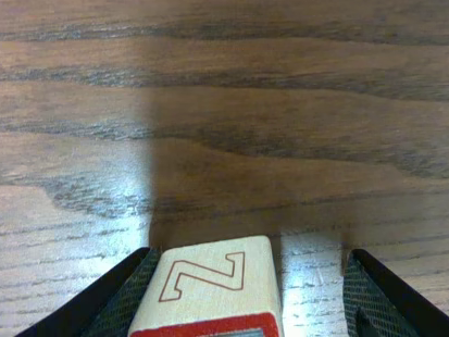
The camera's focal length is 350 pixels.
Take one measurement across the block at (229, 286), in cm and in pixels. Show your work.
Physical size: about 3.0 cm
Opposite edges: (148, 286), (276, 286)
Size in the image = 276 - 148 = 128 px
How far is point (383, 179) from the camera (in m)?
0.092
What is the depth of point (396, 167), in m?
0.092
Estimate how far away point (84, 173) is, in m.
0.092
